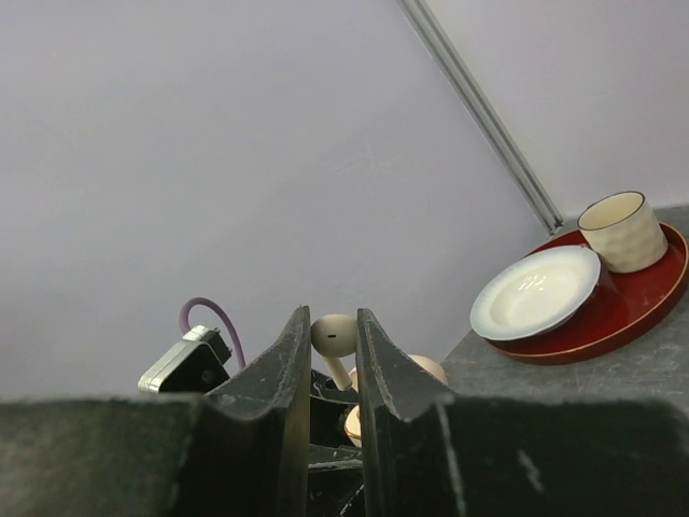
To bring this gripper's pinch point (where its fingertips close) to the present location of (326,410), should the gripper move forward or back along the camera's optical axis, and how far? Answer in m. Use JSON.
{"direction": "forward", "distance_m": 0.095}

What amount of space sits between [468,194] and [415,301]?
0.24m

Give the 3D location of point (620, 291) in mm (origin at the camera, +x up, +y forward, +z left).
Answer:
(-44, 574, -383)

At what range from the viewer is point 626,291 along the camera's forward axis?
56.6cm

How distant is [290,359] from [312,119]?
68.4 centimetres

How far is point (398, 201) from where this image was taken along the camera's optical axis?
0.78 metres

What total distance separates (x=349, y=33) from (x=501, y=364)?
0.62 meters

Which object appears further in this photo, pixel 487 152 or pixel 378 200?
pixel 487 152

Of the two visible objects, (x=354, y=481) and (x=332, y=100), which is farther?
(x=332, y=100)

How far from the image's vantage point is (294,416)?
0.234ft

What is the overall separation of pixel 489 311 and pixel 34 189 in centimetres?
69.8

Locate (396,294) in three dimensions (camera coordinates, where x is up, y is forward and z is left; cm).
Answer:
(-6.5, 77.9, -10.0)

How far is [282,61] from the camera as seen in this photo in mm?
707

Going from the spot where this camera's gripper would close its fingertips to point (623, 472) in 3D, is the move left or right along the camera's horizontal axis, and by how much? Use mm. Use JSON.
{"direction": "right", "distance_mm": 22}

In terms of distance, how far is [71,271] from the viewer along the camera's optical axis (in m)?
0.59

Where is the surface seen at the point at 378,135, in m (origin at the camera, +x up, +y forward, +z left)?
(0.227, 0.770, -0.066)

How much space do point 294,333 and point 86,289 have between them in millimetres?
603

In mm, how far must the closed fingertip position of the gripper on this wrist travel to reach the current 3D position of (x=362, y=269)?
608

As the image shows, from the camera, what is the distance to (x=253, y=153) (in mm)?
689

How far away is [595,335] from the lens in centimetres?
53.4

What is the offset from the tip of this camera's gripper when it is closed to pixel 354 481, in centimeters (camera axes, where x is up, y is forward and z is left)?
(-8.6, 5.2, -0.8)

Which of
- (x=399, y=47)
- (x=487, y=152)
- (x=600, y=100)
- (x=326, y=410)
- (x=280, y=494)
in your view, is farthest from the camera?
(x=487, y=152)

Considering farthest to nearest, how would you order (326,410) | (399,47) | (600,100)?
(399,47), (600,100), (326,410)

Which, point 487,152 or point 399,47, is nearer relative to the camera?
point 399,47

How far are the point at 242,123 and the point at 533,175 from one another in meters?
0.59

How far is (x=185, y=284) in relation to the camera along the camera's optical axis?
0.65 metres

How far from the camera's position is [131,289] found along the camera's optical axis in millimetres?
624
